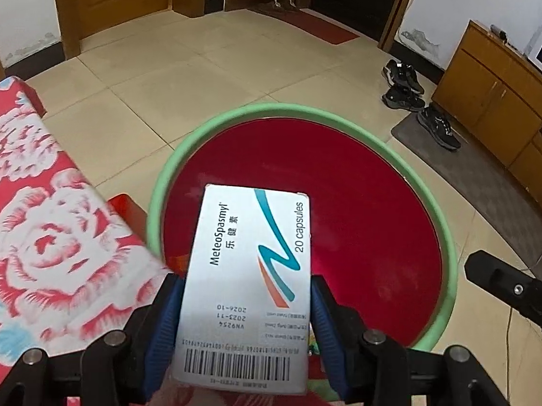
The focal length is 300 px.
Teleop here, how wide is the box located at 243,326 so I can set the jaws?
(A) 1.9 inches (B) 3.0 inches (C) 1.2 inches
A
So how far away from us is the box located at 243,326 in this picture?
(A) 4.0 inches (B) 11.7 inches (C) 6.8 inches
A
